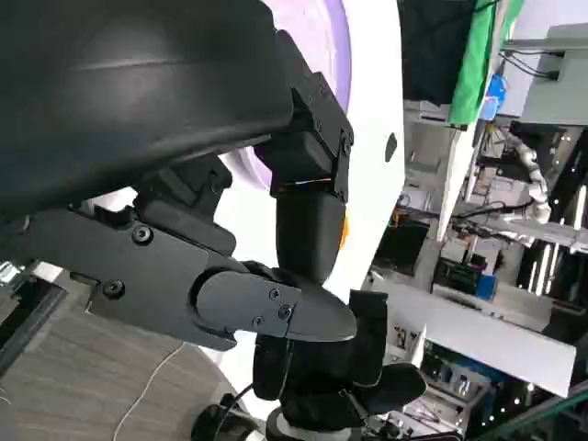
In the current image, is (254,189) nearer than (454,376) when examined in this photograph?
Yes

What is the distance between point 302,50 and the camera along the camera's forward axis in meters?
0.339

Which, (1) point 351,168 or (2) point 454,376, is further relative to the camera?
(2) point 454,376

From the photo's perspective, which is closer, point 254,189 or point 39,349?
point 254,189

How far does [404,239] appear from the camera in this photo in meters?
2.826

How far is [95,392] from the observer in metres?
1.184

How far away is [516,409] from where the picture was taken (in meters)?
3.852

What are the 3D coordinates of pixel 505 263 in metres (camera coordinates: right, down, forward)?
(2.753, 0.552, 4.781)

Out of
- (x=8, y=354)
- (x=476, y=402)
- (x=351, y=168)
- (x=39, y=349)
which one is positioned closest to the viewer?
(x=351, y=168)

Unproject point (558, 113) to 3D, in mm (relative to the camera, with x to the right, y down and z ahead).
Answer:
(923, -388, 1272)

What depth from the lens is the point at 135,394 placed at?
1.352m

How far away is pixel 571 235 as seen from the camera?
2291mm

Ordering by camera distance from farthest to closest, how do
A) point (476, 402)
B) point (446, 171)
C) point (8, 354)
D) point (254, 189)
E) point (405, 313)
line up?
point (476, 402), point (405, 313), point (446, 171), point (8, 354), point (254, 189)

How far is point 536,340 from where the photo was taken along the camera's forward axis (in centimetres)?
277.4

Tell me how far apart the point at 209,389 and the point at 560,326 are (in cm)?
417.4

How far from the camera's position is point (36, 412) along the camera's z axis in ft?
3.342

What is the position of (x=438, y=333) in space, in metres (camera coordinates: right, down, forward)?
(1.176, 0.946, 3.030)

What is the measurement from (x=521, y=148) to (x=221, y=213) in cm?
248.5

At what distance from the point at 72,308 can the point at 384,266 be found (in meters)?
2.289

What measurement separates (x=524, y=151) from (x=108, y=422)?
2.584 m

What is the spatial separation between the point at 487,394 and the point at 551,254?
72.97 inches

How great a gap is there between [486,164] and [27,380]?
120.56 inches

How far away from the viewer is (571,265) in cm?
422.7
